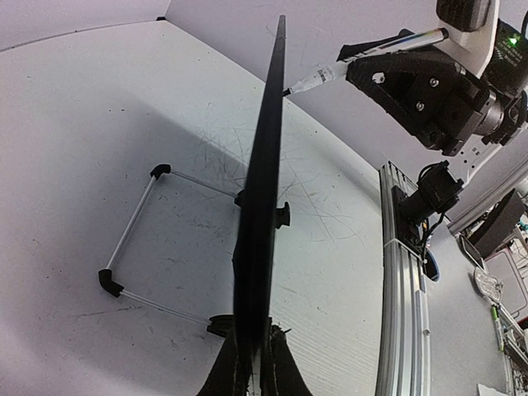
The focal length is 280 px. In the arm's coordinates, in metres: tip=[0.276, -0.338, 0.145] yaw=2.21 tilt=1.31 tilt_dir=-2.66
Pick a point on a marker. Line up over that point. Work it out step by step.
Marker: pixel (327, 73)
Where the gripper would land: (168, 378)
Error right in the image ≈ 0.016 m
Error up in the image ≈ 0.136 m
Image right, in the arm's axes = (cos(yaw), sin(yaw)) = (cos(2.21), sin(2.21)) = (-0.597, 0.803)
Image up, in the arm's axes = (-sin(yaw), cos(yaw)) = (-0.803, -0.597)
Move = error right * image right + error up * image up = 0.016 * (-0.597, 0.803) + 0.136 * (-0.803, -0.597) = (-0.119, -0.068) m
Goal = tip + move = (0.276, -0.338) + (-0.119, -0.068) = (0.157, -0.406) m
Distance to move = sqrt((-0.119)^2 + (-0.068)^2) = 0.137 m
Already lined up (within 0.02 m)? 0.137 >= 0.02, so no
